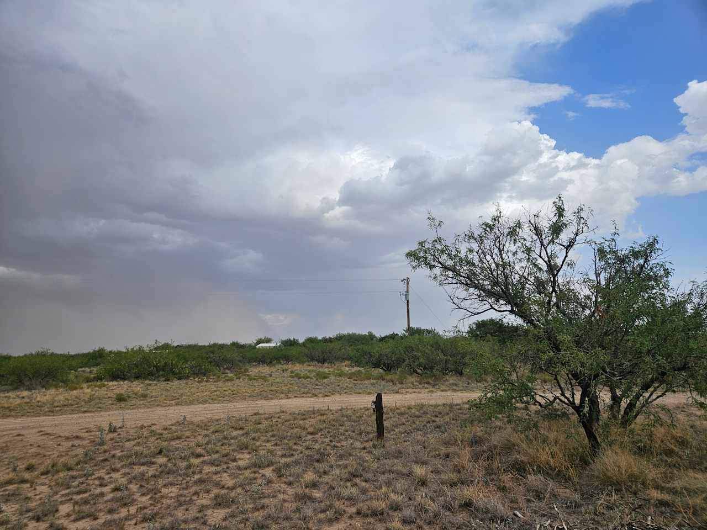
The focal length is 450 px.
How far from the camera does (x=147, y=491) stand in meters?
8.24

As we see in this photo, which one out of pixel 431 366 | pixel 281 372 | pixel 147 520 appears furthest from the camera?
pixel 281 372

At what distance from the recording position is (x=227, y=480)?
28.9 feet

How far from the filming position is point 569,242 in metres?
11.8

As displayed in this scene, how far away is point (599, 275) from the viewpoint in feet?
37.7

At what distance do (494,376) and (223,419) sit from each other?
9.63 metres

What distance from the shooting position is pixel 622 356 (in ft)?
28.5

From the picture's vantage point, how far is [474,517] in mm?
6562

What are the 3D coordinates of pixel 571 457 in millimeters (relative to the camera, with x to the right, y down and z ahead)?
(4160, 3677, 8562)

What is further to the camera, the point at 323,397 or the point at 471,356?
the point at 323,397

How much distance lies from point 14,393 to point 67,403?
7026mm

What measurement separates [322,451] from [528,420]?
184 inches

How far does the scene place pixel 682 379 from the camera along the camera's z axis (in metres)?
8.77

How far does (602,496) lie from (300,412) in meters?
10.7

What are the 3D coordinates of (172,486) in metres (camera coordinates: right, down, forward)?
(-3.41, 4.17, 8.46)

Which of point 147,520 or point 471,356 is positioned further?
point 471,356

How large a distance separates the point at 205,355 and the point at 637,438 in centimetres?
3362

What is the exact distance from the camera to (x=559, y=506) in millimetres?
6727

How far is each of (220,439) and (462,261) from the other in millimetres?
8124

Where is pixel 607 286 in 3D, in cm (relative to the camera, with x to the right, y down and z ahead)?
(579, 50, 1023)

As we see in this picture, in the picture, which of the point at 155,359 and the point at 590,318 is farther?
the point at 155,359

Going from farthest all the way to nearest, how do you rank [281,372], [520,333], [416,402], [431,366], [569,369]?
1. [281,372]
2. [431,366]
3. [416,402]
4. [520,333]
5. [569,369]

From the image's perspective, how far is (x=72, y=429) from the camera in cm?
1398
